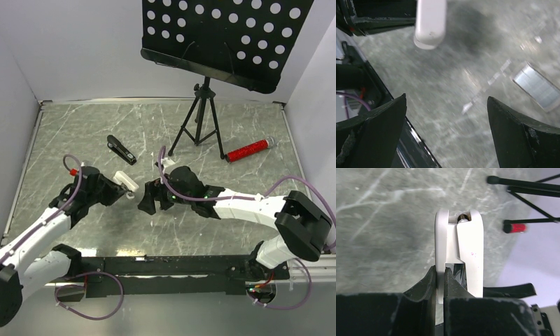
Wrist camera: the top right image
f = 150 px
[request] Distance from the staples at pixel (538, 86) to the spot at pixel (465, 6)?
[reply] 16.5 centimeters.
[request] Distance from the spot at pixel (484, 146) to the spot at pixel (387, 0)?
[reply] 22.8 centimeters.
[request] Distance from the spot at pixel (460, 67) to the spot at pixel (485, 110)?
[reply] 7.8 centimeters.
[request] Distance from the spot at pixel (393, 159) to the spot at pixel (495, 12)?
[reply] 34.8 centimeters.
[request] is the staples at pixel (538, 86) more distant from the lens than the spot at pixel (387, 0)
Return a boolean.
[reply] True
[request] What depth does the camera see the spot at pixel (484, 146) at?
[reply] 22.8 centimeters.
